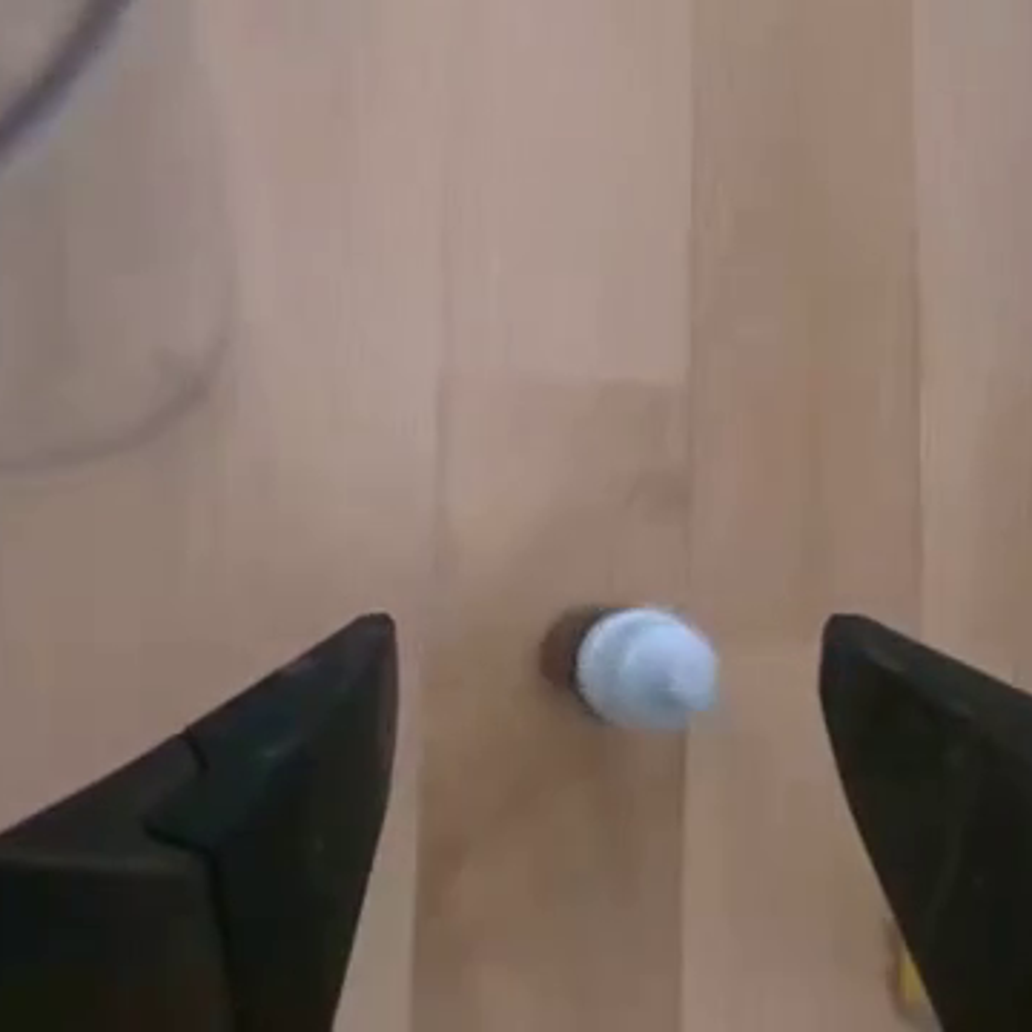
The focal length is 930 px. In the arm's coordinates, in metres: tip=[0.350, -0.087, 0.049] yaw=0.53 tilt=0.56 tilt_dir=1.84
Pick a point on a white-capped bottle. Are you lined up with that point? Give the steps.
White-capped bottle: at (643, 666)
Going straight down, the gripper lands at: (510, 675)
Error right in the picture: about 0.018 m
Error up in the picture: about 0.001 m
Picture right, in the arm's axes = (cos(yaw), sin(yaw)) = (cos(0.53), sin(0.53)) = (0.863, 0.506)
Picture up, in the arm's axes = (-sin(yaw), cos(yaw)) = (-0.506, 0.863)
Move = error right * picture right + error up * picture up = 0.018 * (0.863, 0.506) + 0.001 * (-0.506, 0.863) = (0.015, 0.010) m
Goal = tip + move = (0.350, -0.087) + (0.015, 0.010) = (0.365, -0.077) m
Length of the move = sqrt(0.015^2 + 0.010^2) = 0.018 m
Lined up (within 0.02 m)? 0.018 < 0.02, so yes
